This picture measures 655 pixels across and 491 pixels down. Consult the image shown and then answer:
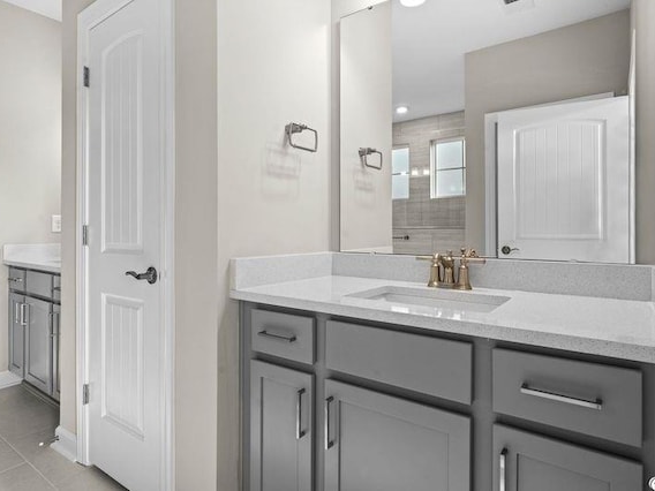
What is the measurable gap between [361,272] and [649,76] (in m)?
1.20

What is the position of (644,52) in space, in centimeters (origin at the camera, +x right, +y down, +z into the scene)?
(98, -59, 127)

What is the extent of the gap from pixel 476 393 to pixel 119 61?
1911 millimetres

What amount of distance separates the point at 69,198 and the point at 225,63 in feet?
3.92

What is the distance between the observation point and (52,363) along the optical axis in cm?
257

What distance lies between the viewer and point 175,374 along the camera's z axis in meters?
1.61

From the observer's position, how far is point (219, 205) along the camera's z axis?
4.80 ft

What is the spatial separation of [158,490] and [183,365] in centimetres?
53

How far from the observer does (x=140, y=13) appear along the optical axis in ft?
5.67

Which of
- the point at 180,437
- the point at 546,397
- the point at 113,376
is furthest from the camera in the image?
the point at 113,376

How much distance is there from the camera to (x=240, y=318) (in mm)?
1542

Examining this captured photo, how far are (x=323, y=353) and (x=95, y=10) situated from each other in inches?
74.3

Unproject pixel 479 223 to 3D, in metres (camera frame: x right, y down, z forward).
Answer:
(0.58, -0.09, 1.60)

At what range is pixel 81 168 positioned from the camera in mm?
2049

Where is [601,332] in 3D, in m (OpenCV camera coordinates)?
(0.59, 0.19, 0.89)

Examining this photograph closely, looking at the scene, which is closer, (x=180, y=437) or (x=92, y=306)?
(x=180, y=437)

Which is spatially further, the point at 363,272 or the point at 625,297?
the point at 363,272

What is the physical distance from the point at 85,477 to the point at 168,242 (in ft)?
4.00

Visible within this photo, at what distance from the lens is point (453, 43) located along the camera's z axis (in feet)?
5.43

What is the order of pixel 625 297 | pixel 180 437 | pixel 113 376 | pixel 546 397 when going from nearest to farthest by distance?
pixel 546 397 < pixel 625 297 < pixel 180 437 < pixel 113 376

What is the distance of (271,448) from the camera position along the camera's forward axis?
142 cm

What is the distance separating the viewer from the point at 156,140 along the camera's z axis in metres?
1.67

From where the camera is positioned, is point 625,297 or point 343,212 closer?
point 625,297
